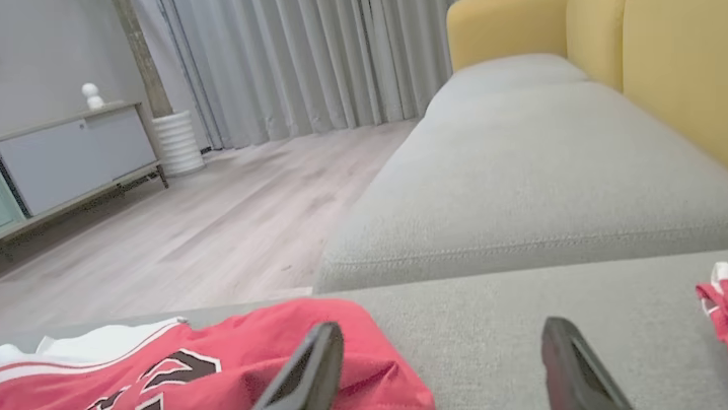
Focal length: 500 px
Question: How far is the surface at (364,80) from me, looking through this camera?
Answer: 147.1 in.

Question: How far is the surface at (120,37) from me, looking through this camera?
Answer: 136.1 in.

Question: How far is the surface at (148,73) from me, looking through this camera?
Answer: 131.2 in.

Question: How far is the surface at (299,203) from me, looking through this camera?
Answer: 85.8 in.

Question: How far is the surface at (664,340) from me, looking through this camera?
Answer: 10.3 in.

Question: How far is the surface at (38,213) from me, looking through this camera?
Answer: 90.7 in.

